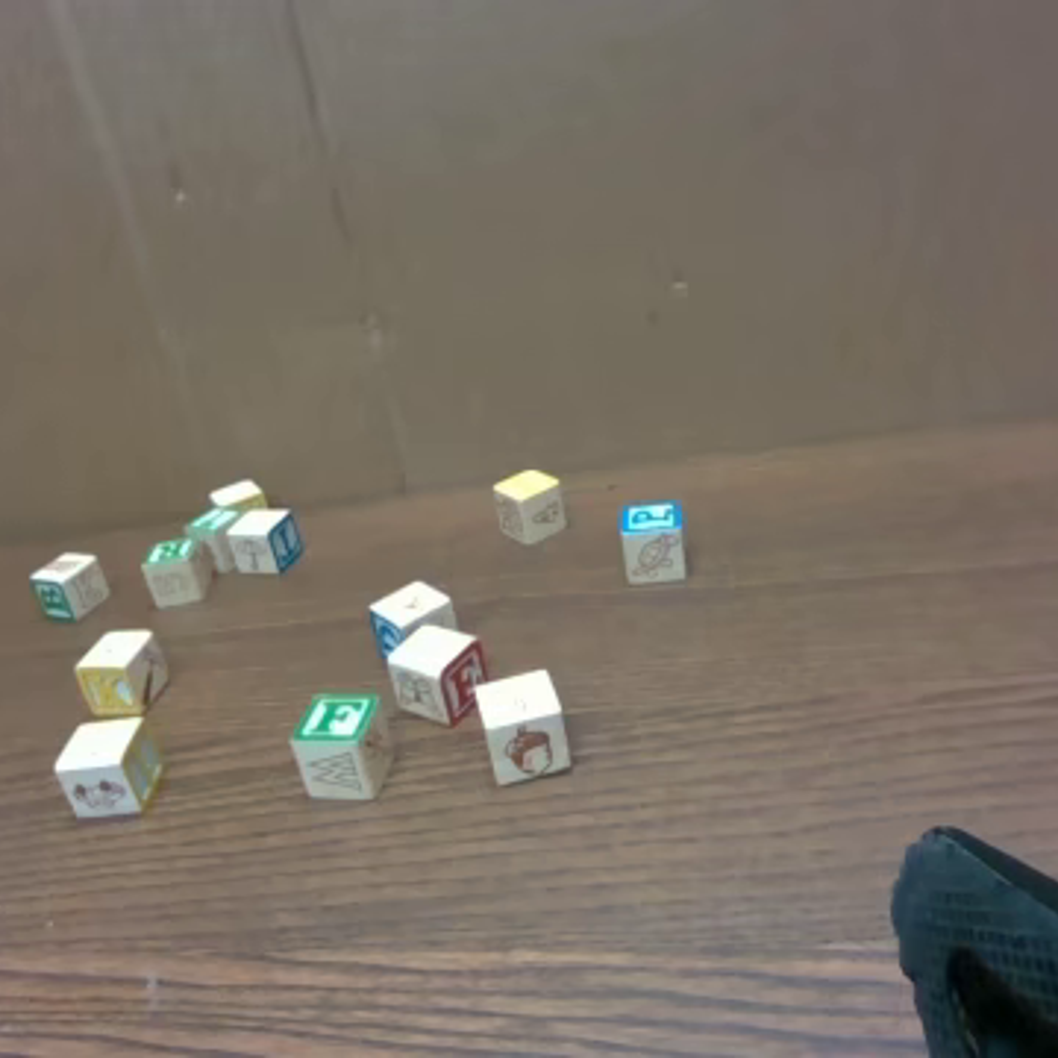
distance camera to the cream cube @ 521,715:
14 inches
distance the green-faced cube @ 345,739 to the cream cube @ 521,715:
3 inches
